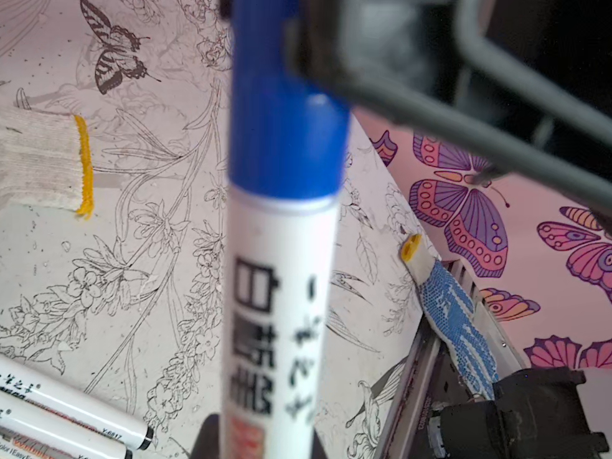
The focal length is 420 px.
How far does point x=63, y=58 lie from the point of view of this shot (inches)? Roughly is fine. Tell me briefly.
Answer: Maybe 12 inches.
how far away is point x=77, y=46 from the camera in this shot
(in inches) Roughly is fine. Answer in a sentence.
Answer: I'd say 12 inches.
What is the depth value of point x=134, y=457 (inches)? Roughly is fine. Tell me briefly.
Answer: Maybe 10 inches.
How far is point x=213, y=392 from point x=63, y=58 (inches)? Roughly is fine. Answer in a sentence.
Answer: My estimate is 10 inches.
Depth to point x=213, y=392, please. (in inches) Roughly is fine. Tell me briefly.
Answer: Close to 12 inches.
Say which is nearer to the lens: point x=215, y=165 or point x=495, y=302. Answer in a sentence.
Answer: That would be point x=215, y=165.
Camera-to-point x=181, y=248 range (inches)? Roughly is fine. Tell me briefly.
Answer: Roughly 13 inches from the viewpoint.
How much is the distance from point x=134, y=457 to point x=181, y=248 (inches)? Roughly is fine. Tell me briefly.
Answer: Straight line: 5 inches.
